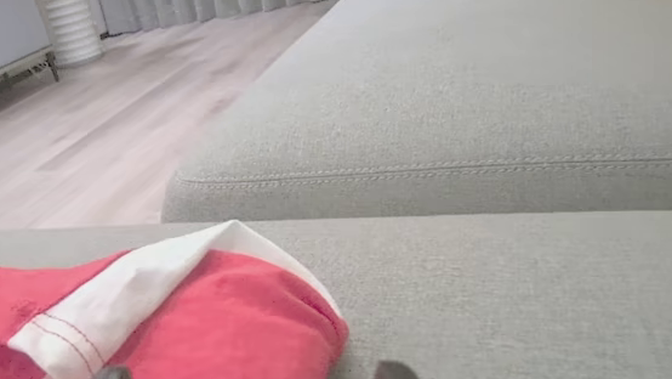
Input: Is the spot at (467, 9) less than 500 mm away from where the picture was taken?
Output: No
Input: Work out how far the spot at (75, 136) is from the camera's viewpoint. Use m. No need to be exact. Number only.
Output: 2.06
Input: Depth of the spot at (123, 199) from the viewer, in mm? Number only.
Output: 1469
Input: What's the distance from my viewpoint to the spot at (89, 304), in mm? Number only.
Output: 180
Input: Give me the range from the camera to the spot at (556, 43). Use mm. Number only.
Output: 656
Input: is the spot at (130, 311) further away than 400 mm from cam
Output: No
